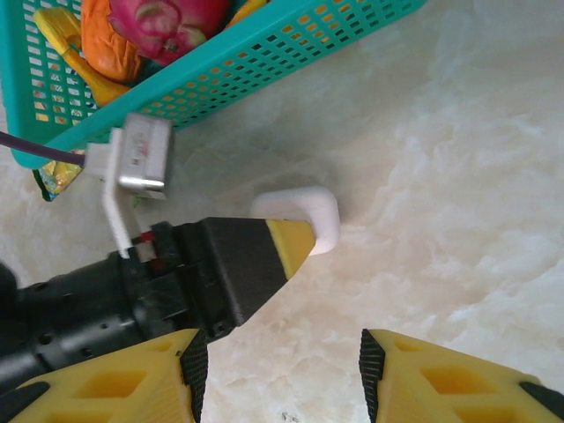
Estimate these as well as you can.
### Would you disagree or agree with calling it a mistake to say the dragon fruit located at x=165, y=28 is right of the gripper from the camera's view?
Agree.

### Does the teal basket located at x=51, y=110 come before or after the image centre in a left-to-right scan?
Before.

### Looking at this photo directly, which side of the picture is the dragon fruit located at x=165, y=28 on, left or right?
Left.

